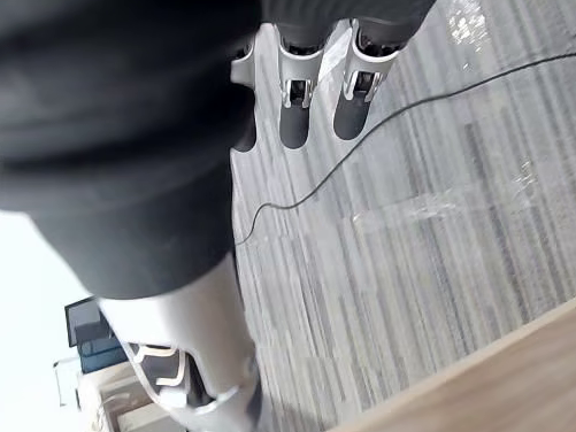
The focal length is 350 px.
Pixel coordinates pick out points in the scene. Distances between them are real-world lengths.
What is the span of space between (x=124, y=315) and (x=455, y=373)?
234 mm

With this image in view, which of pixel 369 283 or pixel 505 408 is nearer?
pixel 505 408

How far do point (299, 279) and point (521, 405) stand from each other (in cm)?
104.5

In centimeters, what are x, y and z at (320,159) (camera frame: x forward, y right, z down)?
(111.1, 9.7, -17.7)

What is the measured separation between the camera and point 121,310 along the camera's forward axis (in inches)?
2.37

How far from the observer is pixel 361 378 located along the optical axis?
1.085 m

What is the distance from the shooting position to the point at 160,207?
0.053m

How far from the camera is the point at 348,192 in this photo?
1031mm

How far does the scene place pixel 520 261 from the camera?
0.705 metres

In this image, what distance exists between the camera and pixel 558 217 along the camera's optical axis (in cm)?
64.9

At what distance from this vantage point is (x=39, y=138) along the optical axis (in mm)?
45

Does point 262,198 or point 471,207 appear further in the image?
point 262,198

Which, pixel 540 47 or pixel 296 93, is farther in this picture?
pixel 540 47

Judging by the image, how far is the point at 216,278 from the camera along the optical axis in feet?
0.221

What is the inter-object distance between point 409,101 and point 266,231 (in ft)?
2.498

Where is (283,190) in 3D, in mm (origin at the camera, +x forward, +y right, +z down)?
(1292, -20, -94)

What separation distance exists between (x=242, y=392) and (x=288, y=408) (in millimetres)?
1584
